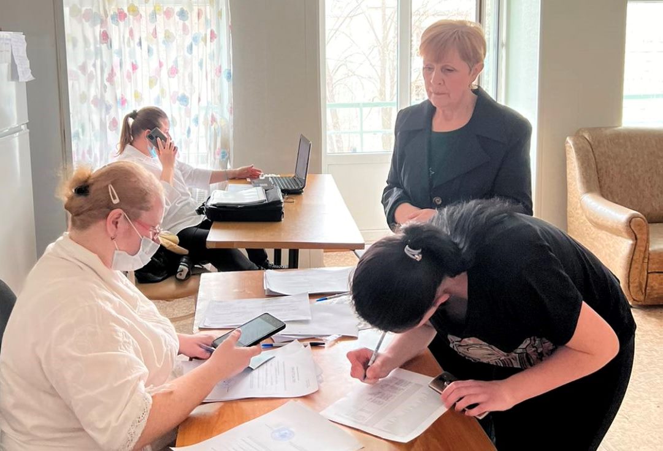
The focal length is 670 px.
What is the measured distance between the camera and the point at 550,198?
449 cm

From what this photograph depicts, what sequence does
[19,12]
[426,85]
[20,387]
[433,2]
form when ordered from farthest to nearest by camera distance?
1. [433,2]
2. [19,12]
3. [426,85]
4. [20,387]

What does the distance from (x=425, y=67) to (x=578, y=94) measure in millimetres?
2630

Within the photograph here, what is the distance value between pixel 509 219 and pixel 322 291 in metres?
0.80

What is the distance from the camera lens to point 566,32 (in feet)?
14.1

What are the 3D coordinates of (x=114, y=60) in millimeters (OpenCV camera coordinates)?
(-1287, -981, 3994)

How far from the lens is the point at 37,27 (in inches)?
153

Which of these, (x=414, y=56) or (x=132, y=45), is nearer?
(x=132, y=45)

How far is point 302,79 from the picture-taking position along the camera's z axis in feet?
13.6

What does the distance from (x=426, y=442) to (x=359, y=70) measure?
414cm

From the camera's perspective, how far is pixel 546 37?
4.28 m

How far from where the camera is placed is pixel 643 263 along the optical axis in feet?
12.0

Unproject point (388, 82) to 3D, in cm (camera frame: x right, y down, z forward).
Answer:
(43, -108, 507)

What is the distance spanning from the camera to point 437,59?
6.78ft

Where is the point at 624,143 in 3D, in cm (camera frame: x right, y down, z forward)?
(185, -52, 425)

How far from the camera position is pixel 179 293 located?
2.70 metres

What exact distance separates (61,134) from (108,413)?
10.6 feet

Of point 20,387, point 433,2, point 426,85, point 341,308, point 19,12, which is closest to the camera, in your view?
point 20,387

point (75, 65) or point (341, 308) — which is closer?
point (341, 308)

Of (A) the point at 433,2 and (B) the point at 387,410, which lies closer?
(B) the point at 387,410

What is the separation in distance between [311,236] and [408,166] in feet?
1.45

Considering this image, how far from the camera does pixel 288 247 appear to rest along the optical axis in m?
2.35

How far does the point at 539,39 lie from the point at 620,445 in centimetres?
273
